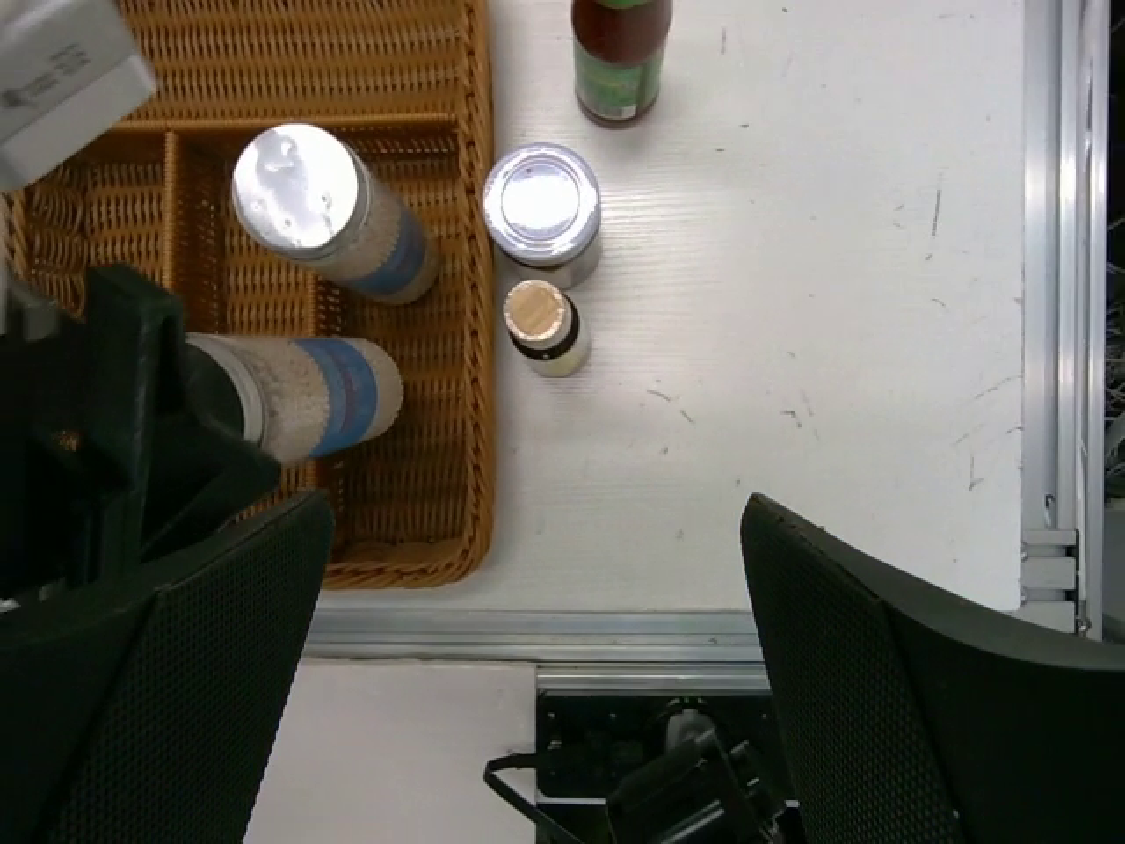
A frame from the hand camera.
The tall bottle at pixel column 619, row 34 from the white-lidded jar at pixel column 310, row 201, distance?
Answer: ~17.2 centimeters
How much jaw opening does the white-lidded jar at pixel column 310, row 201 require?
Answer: ~5.3 centimeters
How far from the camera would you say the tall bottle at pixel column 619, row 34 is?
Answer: ~33.6 centimeters
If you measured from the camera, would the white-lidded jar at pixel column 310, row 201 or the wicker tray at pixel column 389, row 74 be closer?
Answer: The white-lidded jar
